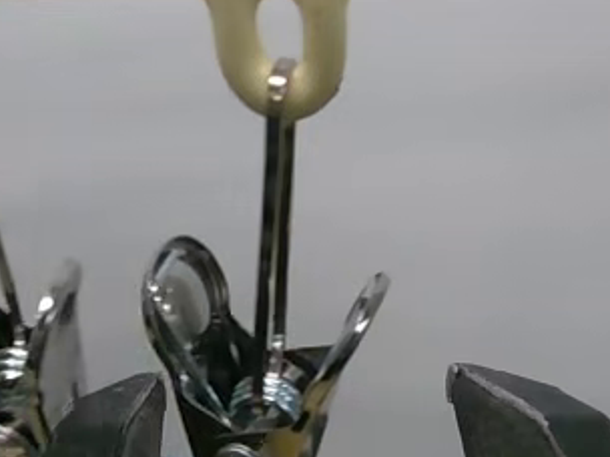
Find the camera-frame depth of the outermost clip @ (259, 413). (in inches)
4.7 inches
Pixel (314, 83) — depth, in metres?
0.116 metres
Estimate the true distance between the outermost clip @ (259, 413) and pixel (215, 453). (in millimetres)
10 millimetres
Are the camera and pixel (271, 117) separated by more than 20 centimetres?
no
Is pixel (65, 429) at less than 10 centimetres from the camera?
yes
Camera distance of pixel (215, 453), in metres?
0.121 metres
